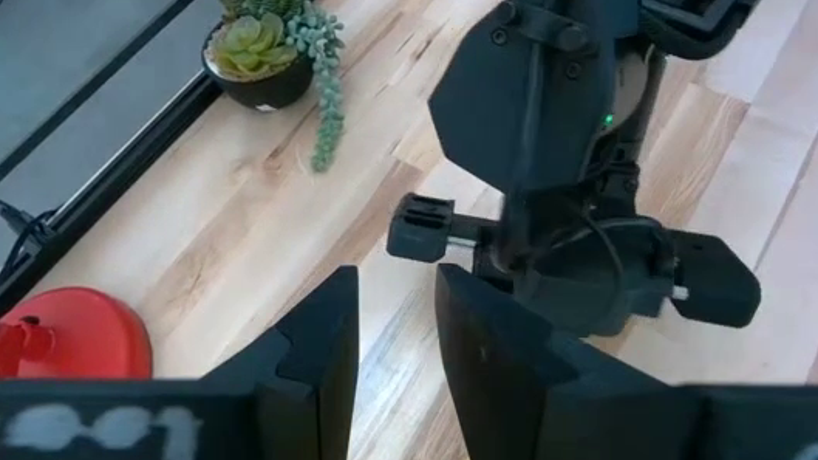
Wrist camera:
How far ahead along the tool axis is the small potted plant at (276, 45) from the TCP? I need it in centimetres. About 33.6 centimetres, forward only.
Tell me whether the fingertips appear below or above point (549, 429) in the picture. In the picture, the fingertips are above point (549, 429).
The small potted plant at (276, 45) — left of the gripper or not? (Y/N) Y
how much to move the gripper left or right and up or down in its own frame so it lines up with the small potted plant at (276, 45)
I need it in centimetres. It's 7.7 centimetres to the left and 3.4 centimetres up.
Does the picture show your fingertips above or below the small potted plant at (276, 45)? The fingertips appear below the small potted plant at (276, 45) in the picture.
